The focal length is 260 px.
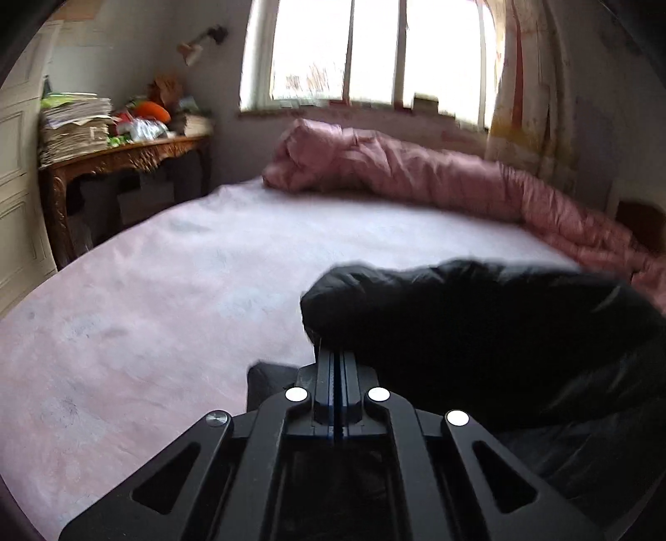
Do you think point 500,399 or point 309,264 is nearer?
point 500,399

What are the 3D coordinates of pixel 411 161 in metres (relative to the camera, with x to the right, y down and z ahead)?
(0.270, -0.394, 0.771)

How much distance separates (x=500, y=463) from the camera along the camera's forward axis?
43 millimetres

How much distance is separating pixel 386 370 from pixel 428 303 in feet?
0.143

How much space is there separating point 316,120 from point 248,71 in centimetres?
53.0

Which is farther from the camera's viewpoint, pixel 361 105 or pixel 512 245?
pixel 361 105

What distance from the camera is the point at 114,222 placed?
94.7 centimetres

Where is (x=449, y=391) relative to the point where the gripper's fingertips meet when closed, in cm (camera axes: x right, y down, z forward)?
(7.5, 3.7, 0.9)

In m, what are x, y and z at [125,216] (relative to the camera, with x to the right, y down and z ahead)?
(-1.046, -0.315, 0.959)

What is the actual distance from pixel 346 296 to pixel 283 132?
1.202m

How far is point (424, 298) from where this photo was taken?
5.19 inches

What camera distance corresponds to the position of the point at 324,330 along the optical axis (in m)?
0.133

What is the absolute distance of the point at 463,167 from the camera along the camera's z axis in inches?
29.43

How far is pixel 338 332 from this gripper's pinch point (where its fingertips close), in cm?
0.8

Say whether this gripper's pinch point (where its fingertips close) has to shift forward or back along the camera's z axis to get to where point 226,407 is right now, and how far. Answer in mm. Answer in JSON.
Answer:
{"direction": "forward", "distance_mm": 29}

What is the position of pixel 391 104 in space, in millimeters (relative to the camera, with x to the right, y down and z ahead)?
(278, -808, 969)

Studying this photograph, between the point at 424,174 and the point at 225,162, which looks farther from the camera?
the point at 225,162

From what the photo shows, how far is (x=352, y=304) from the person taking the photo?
0.434 feet

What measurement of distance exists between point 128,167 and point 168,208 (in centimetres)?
50.4

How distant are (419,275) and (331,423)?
0.316ft

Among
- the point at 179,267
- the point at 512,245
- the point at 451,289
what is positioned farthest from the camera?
the point at 512,245

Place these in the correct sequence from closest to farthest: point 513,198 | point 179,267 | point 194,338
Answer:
point 194,338
point 179,267
point 513,198

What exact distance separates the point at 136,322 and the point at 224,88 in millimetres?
1349

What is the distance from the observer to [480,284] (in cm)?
12.9

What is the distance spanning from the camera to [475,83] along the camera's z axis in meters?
0.883

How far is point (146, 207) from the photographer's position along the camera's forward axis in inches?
41.03

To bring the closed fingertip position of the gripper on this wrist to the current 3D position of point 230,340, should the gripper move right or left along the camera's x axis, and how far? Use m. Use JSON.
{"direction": "left", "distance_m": 0.095}
